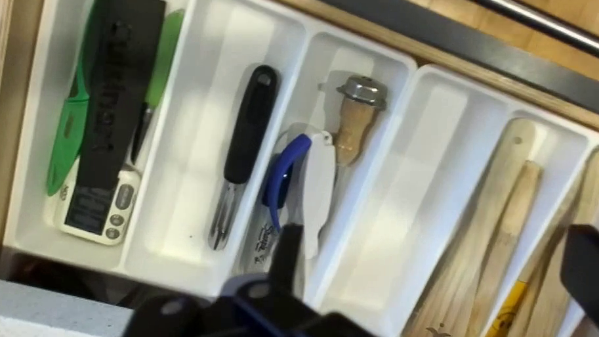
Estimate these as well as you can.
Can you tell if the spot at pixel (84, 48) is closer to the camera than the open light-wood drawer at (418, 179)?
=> Yes
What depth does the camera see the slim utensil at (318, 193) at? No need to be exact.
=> 0.48 m
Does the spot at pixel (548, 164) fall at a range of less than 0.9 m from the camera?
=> Yes
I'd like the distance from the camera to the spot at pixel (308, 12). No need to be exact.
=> 0.38 m
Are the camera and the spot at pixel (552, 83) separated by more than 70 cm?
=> No
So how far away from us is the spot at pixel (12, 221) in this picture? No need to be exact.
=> 0.44 m
